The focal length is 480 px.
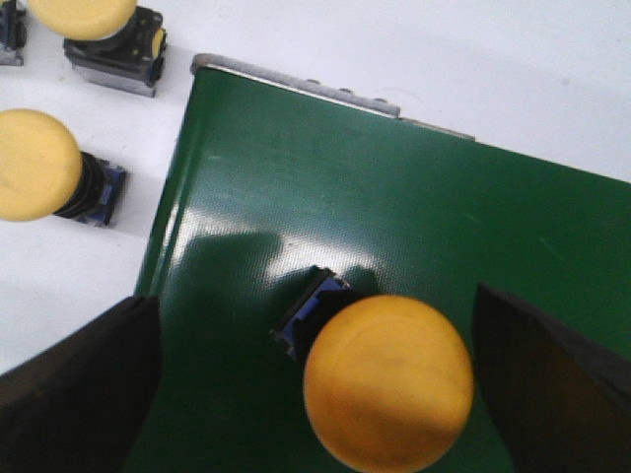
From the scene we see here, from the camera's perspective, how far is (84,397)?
0.08 m

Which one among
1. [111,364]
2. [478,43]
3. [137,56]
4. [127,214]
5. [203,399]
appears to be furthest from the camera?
[478,43]

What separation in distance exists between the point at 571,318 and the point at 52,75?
0.26 metres

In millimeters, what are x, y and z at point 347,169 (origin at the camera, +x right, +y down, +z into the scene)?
(12, -17, 184)

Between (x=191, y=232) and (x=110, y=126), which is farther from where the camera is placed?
(x=110, y=126)

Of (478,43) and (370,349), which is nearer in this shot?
(370,349)

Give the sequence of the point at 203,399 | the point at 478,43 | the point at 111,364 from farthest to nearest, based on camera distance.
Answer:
the point at 478,43 → the point at 203,399 → the point at 111,364

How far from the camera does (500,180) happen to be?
0.630ft

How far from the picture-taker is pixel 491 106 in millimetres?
271

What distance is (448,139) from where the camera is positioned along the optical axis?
190 mm

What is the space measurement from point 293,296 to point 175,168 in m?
0.06

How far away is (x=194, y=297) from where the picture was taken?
0.17 metres

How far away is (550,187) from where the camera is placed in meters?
0.20

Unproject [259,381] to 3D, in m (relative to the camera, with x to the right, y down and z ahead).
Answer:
(-0.020, 0.060, 0.174)

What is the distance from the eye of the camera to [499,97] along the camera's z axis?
27.2cm

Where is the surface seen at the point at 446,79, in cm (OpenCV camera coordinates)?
(7.2, -7.5, 26.9)

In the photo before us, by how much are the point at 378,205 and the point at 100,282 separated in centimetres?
14.1

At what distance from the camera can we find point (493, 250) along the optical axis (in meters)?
0.19

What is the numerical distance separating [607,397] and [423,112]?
0.696ft

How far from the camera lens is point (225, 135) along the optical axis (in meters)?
0.18

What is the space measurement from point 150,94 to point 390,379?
0.622ft

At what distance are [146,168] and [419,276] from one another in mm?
144

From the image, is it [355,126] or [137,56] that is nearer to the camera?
[355,126]
